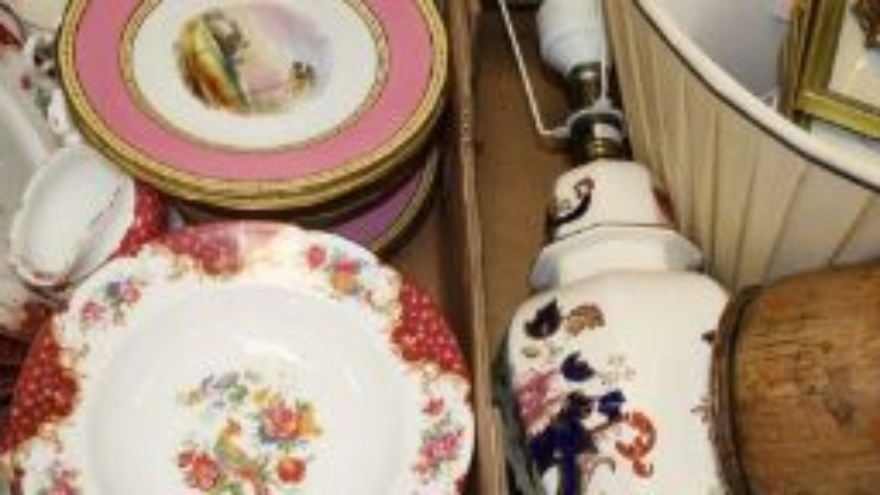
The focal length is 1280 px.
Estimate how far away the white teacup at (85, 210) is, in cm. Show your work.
Edges: (120, 169), (30, 289)
Real size ≈ 11.0 cm
Size in the image = √((120 − 30)² + (289 − 169)²) = 150 px
Distance from the camera = focal length × real size ÷ size in the image = 1280 × 11.0 ÷ 150 = 93.9 cm
